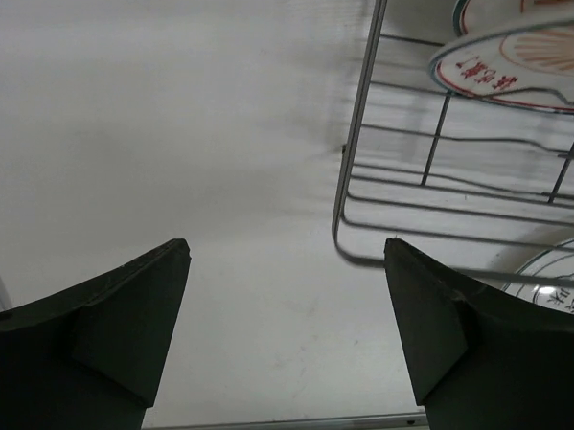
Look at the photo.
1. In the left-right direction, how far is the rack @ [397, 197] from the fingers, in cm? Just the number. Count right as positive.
9.0
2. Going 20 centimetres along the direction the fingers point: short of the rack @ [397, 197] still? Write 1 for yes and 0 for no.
0
